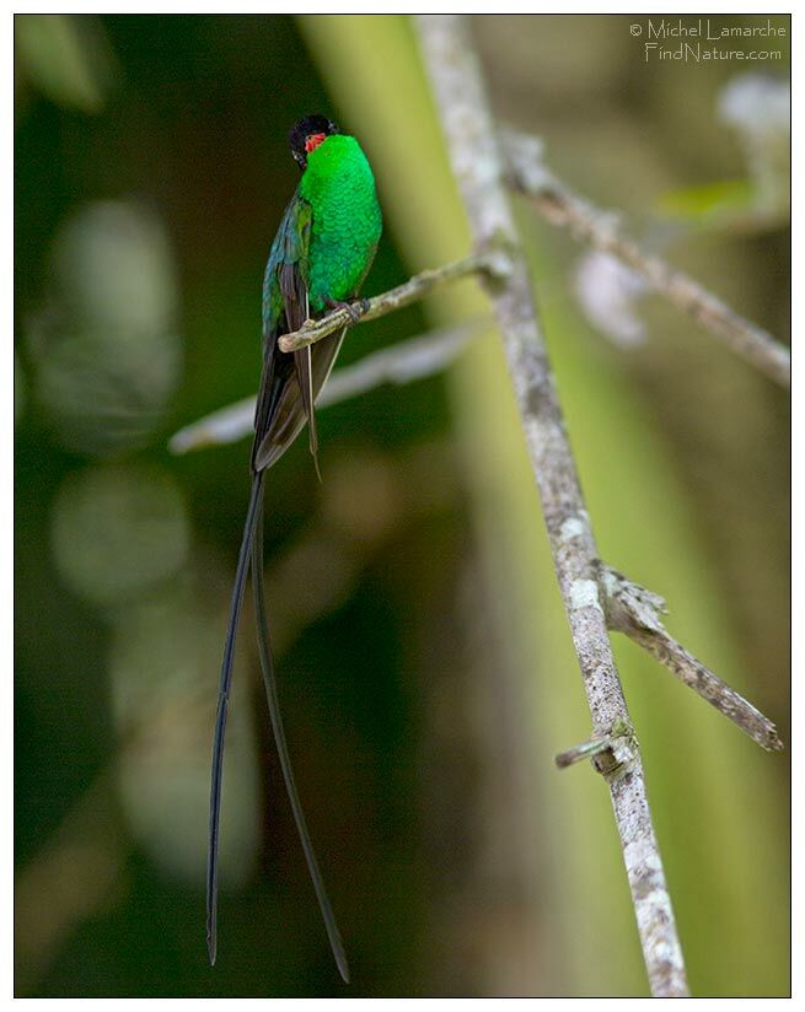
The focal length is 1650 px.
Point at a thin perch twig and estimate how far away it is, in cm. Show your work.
Pixel: (551, 479)
Edge pixels: (440, 15), (676, 995)
Apparent size = sqrt((676 - 440)**2 + (995 - 15)**2) = 1008 px
Real size ~ 28.4 cm
Distance from the camera = focal length * real size / apparent size = 1650 * 28.4 / 1008 = 46.5 cm
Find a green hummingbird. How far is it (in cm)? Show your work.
Pixel: (286, 404)
Edge pixels: (213, 963), (329, 122)
Apparent size = sqrt((329 - 213)**2 + (963 - 122)**2) = 849 px
Real size ~ 24.0 cm
Distance from the camera = focal length * real size / apparent size = 1650 * 24.0 / 849 = 46.6 cm
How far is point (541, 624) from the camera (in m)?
0.648
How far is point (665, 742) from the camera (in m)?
0.629
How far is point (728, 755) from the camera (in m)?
0.655
